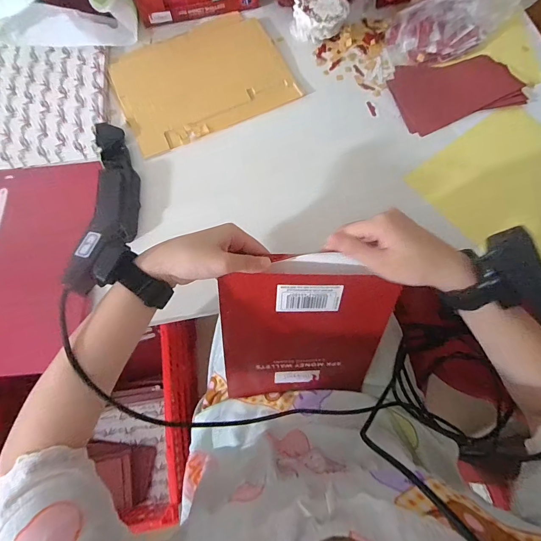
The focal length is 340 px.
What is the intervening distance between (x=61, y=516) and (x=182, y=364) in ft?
1.806

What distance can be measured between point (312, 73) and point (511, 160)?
0.319 metres

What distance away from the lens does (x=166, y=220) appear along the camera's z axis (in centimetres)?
45.3

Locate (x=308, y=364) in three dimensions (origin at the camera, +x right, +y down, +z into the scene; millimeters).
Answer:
(51, 126, 450)

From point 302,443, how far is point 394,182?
1.196 ft

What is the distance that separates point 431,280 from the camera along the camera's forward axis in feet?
0.967

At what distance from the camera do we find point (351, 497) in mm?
272

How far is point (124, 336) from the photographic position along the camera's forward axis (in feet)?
1.032

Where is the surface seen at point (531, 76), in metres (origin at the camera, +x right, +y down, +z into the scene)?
(0.402, -0.300, 0.517)

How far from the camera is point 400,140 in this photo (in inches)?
19.01

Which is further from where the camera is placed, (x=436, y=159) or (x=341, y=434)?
(x=436, y=159)

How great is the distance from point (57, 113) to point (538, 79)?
2.408ft

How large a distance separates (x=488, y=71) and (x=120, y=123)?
1.867ft

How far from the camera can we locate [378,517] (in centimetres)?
25.0

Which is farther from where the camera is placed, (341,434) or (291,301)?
(341,434)

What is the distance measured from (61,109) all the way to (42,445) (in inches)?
18.28

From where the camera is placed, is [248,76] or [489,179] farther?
[248,76]

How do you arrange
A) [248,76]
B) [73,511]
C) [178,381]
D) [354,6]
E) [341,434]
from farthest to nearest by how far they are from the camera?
1. [178,381]
2. [354,6]
3. [248,76]
4. [341,434]
5. [73,511]

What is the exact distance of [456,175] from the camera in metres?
0.452

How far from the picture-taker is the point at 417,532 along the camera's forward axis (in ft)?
0.770

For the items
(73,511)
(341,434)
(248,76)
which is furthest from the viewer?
(248,76)

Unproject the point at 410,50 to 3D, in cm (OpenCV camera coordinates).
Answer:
(21.6, -34.0, 51.8)

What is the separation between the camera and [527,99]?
492mm
